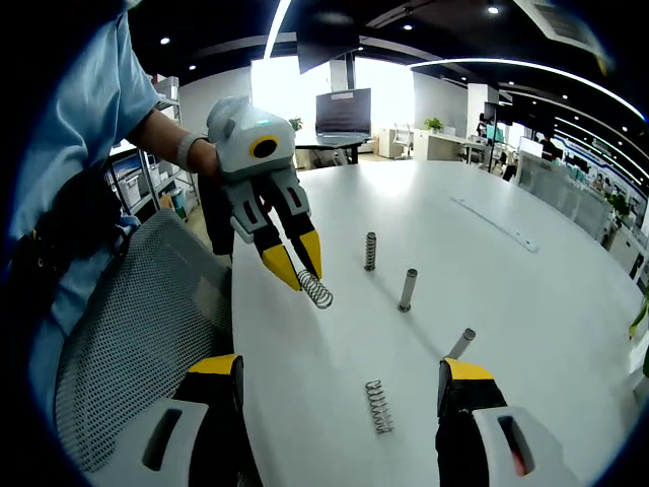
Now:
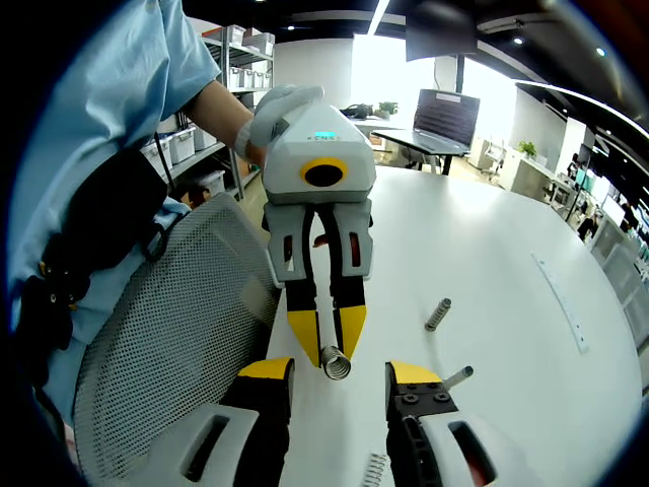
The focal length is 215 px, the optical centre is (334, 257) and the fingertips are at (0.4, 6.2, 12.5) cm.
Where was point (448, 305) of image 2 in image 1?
[374, 237]
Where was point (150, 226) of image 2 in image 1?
[114, 229]
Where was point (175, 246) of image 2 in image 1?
[136, 250]
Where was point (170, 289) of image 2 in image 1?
[135, 287]
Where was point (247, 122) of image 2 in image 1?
[186, 135]
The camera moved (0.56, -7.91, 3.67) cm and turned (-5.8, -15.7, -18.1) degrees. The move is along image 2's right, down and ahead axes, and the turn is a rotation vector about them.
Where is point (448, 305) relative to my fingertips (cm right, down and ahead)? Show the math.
Match in image 1: (374, 237)
Lens distortion: too large to triangulate
Depth ≈ 21.6 cm
Right of the camera ≈ 13.0 cm
Down from the camera ≈ 5.5 cm
From the fingertips = (right, down, depth) − fingertips = (13.0, 5.5, 21.6) − (0.4, 6.2, 12.5) = (12.6, -0.7, 9.1) cm
Is that point where the fingertips would close? no
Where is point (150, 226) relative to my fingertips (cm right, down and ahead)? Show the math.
Match in image 1: (114, 229)
Lens distortion: too large to triangulate
Depth ≈ 14.2 cm
Right of the camera ≈ -16.8 cm
Down from the camera ≈ -2.8 cm
From the fingertips = (right, down, depth) − fingertips = (-16.8, -2.8, 14.2) − (0.4, 6.2, 12.5) = (-17.2, -9.0, 1.7) cm
Is that point where the fingertips would close? no
